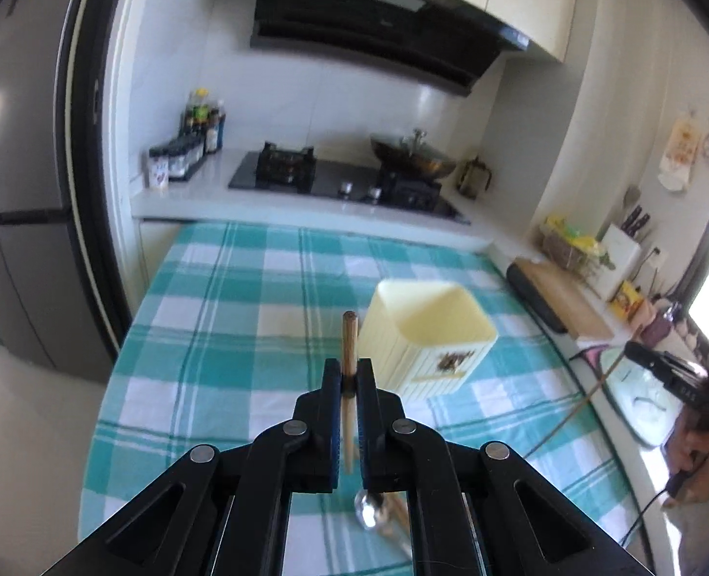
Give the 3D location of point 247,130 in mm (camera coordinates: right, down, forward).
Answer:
(-423, -631, 1027)

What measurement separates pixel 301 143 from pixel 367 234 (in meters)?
0.617

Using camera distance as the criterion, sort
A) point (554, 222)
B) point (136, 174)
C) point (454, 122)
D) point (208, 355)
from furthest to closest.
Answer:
point (454, 122) → point (554, 222) → point (136, 174) → point (208, 355)

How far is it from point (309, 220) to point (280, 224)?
0.234ft

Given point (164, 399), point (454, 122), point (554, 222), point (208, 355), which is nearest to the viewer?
point (164, 399)

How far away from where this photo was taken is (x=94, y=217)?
0.506 m

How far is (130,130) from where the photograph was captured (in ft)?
1.575

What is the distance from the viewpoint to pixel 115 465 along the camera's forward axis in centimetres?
21.7

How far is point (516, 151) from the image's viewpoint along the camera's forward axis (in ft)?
3.273

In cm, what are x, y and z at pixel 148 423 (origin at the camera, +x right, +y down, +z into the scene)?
(-25.0, 16.6, 27.7)

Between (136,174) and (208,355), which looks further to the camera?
(136,174)

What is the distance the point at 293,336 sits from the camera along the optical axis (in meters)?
0.461

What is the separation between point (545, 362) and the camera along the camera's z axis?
1.810ft

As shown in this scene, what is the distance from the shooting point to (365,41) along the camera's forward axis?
0.790m

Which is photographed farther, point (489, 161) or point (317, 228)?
point (489, 161)

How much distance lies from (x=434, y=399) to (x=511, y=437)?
5.90 inches

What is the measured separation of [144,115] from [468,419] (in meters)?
0.954

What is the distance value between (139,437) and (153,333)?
17.3 centimetres

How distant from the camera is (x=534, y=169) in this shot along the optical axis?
0.914 meters

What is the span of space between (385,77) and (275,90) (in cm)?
43.7

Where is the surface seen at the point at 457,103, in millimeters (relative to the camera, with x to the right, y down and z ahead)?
(459, -812, 1091)

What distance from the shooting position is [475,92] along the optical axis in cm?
106.2

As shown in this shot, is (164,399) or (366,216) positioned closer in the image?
(164,399)
